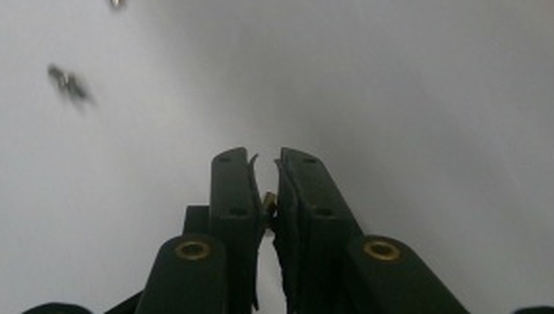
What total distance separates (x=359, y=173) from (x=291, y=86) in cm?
4.0

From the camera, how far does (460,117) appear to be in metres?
0.158

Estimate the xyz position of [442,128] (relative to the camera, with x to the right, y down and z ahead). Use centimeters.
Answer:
(5.8, -1.0, 15.6)

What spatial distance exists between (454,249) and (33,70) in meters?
0.163

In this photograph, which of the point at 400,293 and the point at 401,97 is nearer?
the point at 400,293

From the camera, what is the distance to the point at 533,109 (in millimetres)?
161

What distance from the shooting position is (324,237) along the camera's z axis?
8.0cm

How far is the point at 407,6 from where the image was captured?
0.570 ft

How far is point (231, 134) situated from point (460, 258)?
8.5 centimetres

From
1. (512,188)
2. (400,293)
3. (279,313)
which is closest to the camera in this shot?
(400,293)

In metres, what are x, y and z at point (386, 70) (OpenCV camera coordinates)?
(0.040, -0.032, 0.163)

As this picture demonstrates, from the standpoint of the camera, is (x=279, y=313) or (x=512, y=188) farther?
(x=512, y=188)

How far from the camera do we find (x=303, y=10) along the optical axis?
170 millimetres

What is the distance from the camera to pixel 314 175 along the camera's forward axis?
0.099 metres

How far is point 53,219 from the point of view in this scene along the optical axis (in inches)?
5.24

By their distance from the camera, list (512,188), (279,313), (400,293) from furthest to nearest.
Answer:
(512,188), (279,313), (400,293)

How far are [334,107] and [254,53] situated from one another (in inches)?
1.44

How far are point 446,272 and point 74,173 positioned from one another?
5.03 inches

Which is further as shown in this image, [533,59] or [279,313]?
[533,59]

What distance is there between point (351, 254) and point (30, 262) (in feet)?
0.359

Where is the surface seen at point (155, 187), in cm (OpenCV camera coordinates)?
(-4.2, 1.0, 14.0)

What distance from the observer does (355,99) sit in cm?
15.8

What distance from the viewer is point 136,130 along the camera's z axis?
0.482 feet
